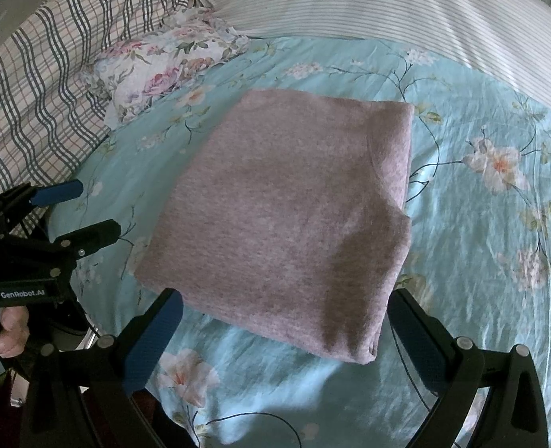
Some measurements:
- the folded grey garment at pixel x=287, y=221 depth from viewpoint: 19.6 centimeters
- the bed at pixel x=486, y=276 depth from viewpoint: 15.3 centimeters
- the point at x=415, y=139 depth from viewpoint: 27.6 centimeters
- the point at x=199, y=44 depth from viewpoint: 49.9 centimeters
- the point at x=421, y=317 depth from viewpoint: 8.1 centimeters
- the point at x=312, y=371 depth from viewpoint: 16.1 centimeters
